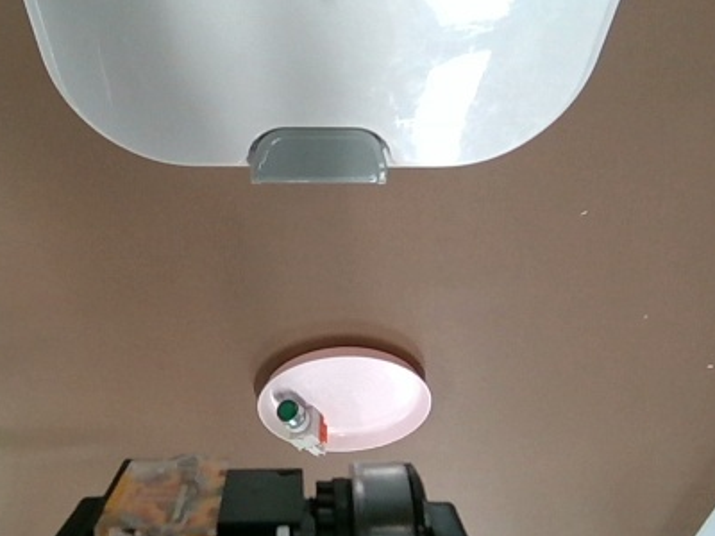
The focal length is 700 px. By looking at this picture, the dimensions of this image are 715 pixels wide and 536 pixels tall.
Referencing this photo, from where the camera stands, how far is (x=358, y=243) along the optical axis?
1.929 feet

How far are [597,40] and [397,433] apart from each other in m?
0.569

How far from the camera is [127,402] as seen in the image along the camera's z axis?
743 mm

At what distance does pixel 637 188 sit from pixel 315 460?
1.643 feet

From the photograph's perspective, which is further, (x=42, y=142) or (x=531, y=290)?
(x=531, y=290)

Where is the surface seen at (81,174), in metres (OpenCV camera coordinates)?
(-0.210, -0.071, 0.515)

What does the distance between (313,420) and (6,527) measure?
55.1cm

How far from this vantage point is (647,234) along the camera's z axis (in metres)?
0.603

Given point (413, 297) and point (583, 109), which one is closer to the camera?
point (583, 109)

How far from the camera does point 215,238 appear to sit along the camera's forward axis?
0.573m

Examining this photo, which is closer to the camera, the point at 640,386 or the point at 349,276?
the point at 349,276

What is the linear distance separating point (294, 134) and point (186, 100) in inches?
1.95

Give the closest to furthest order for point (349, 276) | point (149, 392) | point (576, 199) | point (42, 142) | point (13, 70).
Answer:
point (13, 70), point (42, 142), point (576, 199), point (349, 276), point (149, 392)

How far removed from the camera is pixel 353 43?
28.5 centimetres

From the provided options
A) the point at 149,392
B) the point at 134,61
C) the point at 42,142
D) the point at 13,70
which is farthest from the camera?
the point at 149,392

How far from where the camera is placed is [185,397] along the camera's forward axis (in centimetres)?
74.1

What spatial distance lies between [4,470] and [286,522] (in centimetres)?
86.0

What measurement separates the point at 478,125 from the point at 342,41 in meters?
0.075

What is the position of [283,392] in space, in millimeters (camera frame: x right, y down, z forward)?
(-80, 133, 731)

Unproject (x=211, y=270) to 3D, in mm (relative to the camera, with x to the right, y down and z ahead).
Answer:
(-128, 3, 600)

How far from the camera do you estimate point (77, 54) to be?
0.280 m

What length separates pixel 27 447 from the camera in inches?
31.59

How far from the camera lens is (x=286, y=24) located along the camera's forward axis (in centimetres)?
27.7
